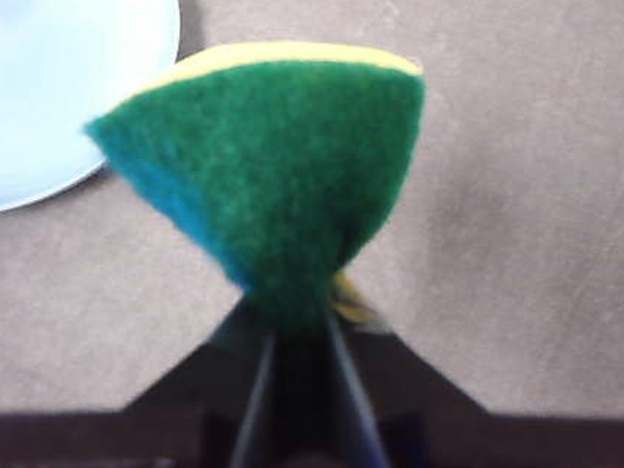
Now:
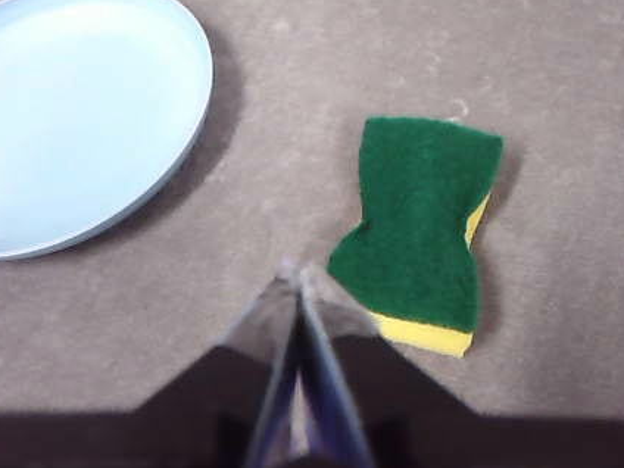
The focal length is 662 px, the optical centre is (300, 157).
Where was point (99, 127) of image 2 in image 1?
[47, 62]
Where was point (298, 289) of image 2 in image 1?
moved
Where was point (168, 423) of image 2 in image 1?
on the gripper
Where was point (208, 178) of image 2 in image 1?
hidden
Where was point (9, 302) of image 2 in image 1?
out of view
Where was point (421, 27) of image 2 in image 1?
out of view
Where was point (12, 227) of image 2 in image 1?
out of view
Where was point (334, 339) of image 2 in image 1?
on the gripper
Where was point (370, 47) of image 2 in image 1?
out of view
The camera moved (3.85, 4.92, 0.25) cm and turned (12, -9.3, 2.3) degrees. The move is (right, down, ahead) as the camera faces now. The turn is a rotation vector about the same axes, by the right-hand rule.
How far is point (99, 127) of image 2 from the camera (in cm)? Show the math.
Same point in image 1: (47, 62)
Lens distortion: small
With the camera's turn undone = (47, 62) rotated by (-12, 9.3, -2.3) degrees = (165, 210)
Disparity in y = 210 - 127 = 83 px
Pixels from centre = 210 - 157 = 53 px
Depth = (focal length * move down - pixels from centre * move ahead) / disparity = (662 * 4.92 - 53 * 0.25) / 83 = (3257.04 - 13.25) / 83 = 3243.79 / 83 = 39.1 cm
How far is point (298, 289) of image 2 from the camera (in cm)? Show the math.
Same point in image 1: it moved, so can't triangulate
Depth ≈ 11.9 cm
